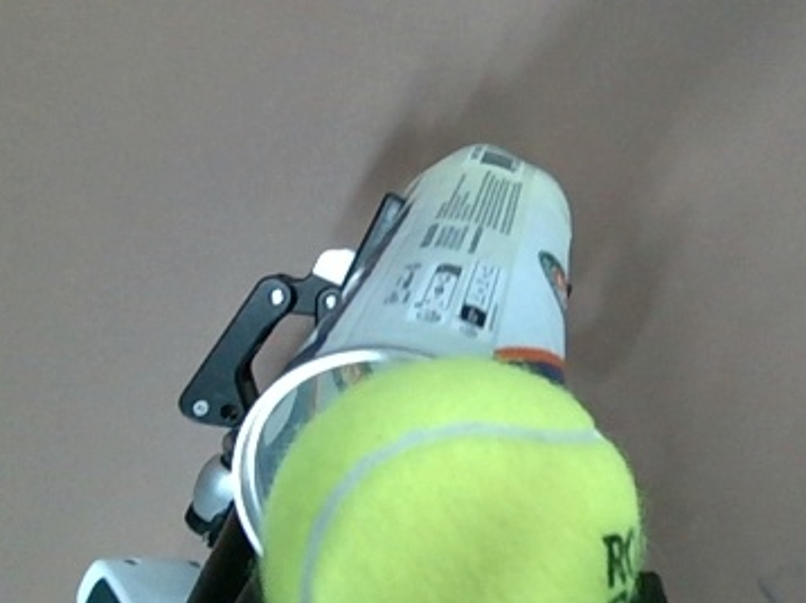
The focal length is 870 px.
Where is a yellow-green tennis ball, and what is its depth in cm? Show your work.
Location: (453, 514)
Opposite edges: (264, 570), (636, 570)
Size in the image = 636 - 264 = 372 px
True size ~ 5.6 cm
Distance from the camera = focal length * true size / size in the image = 870 * 5.6 / 372 = 13.1 cm
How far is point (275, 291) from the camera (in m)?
0.296
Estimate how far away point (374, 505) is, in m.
0.125
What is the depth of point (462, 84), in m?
0.374
